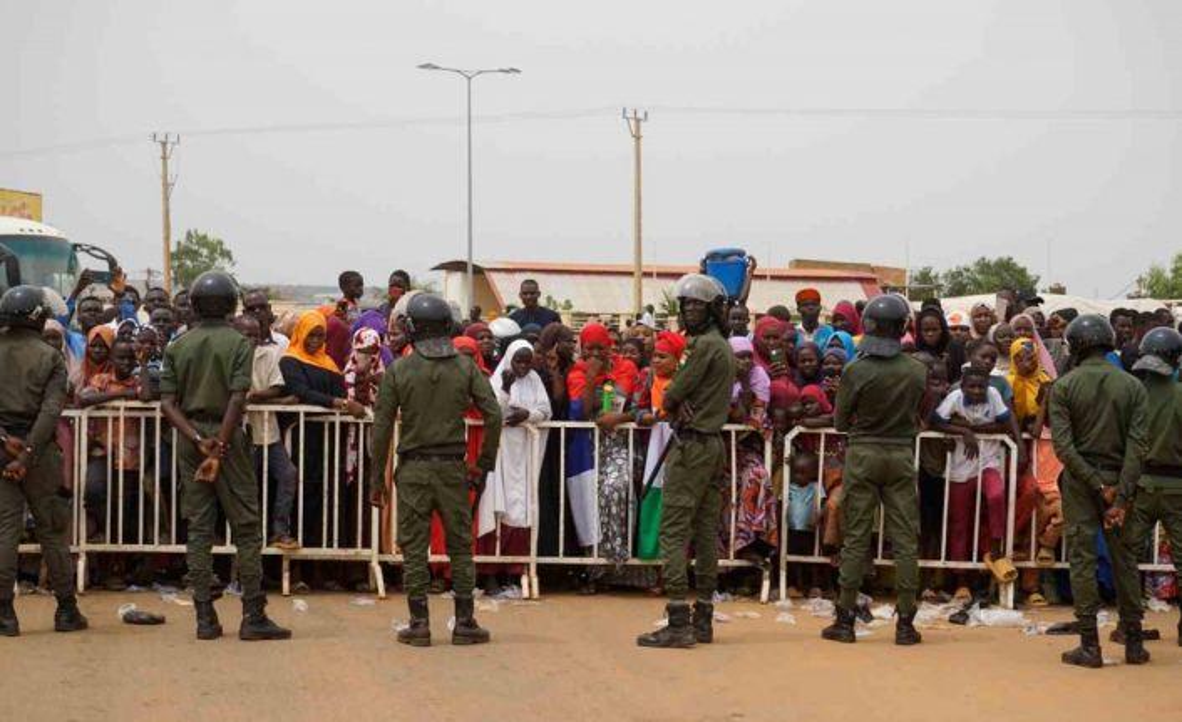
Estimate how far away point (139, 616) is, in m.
9.914
